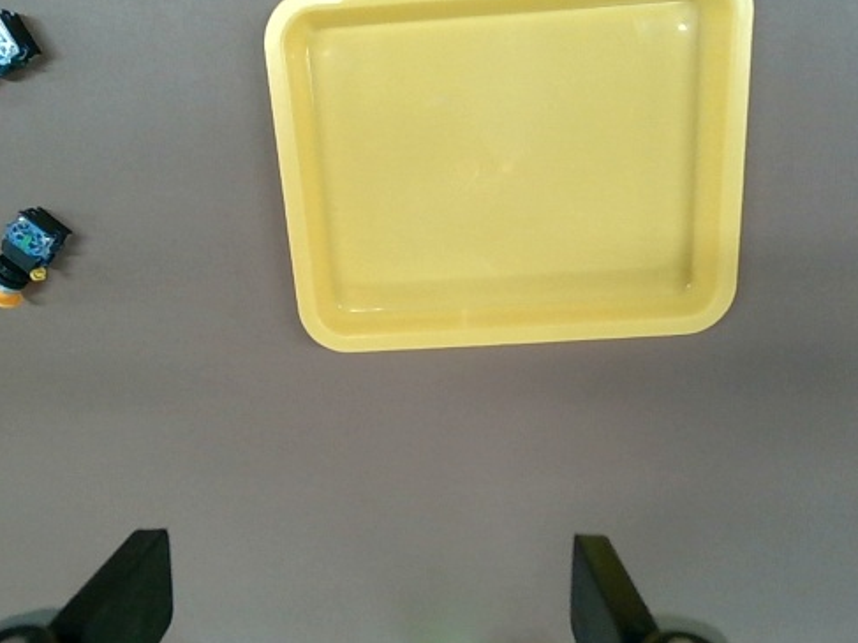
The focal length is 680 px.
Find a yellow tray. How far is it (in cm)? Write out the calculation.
Location: (511, 148)
Edge pixels: (282, 175), (744, 141)
Span in pixels = sqrt((744 - 282)**2 + (175 - 141)**2) = 463 px
Physical span ~ 33.3 cm
Distance = focal length * physical span / span in pixels = 680 * 33.3 / 463 = 48.9 cm
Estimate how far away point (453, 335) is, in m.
0.536
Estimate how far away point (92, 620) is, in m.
0.114
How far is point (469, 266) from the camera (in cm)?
54.4
